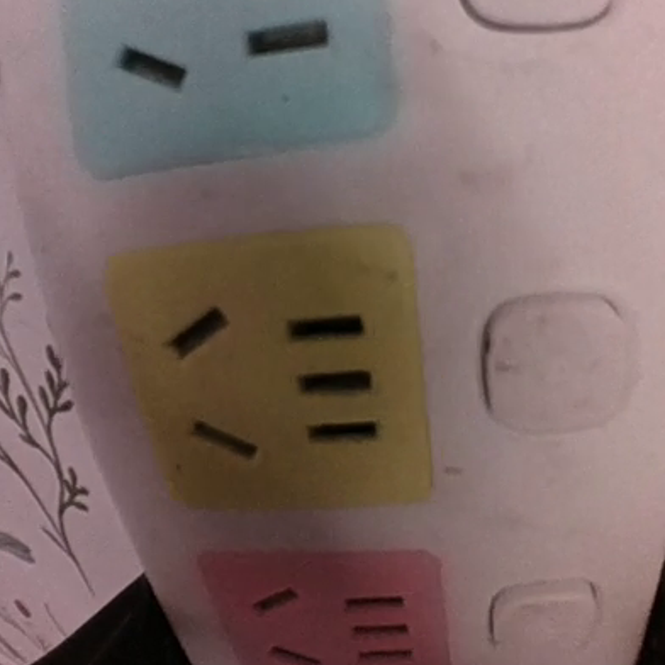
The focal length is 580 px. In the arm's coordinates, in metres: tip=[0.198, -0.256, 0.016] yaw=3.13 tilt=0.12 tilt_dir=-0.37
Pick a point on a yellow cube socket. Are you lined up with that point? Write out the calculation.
Yellow cube socket: at (272, 345)
Going straight down, the gripper lands at: (411, 601)
Gap right in the picture ≈ -0.013 m
Gap up in the picture ≈ 0.058 m
Picture right, in the arm's axes = (cos(yaw), sin(yaw)) = (cos(3.13), sin(3.13)) = (-1.000, 0.012)
Picture up, in the arm's axes = (-sin(yaw), cos(yaw)) = (-0.012, -1.000)
Move = gap right * picture right + gap up * picture up = -0.013 * (-1.000, 0.012) + 0.058 * (-0.012, -1.000) = (0.012, -0.058) m
Goal = tip + move = (0.198, -0.256) + (0.012, -0.058) = (0.210, -0.314) m
Distance to move = sqrt(0.012^2 + (-0.058)^2) = 0.059 m
Lined up (within 0.02 m)? 0.059 >= 0.02, so no
